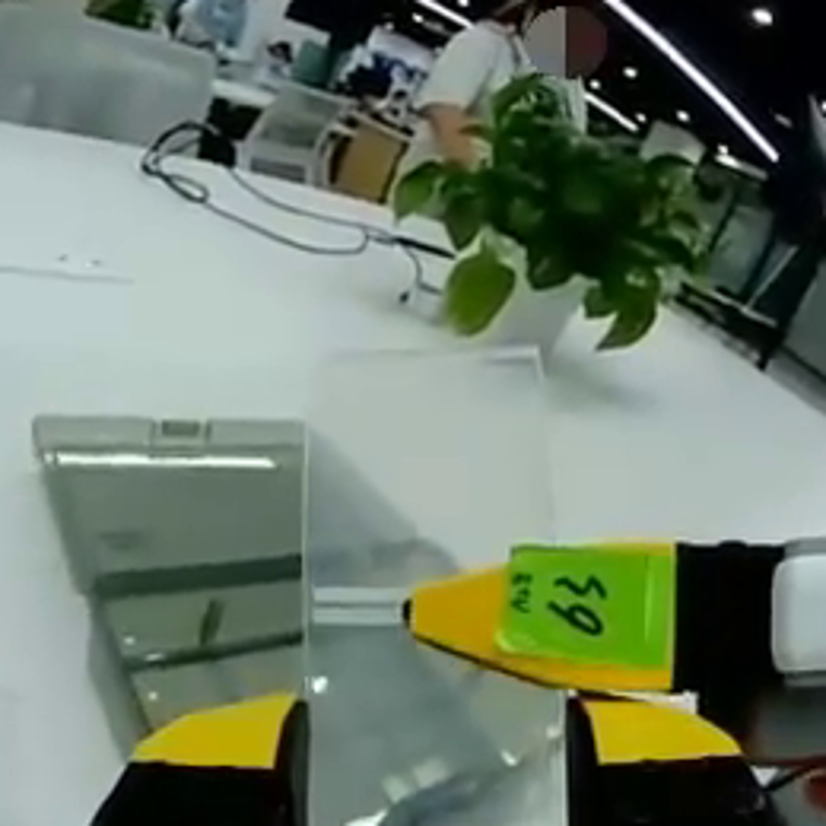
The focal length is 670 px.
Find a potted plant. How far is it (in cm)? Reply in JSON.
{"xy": [567, 227], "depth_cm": 68.4}
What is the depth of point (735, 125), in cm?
508.1
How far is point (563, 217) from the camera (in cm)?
68.0
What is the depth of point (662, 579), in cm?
10.6
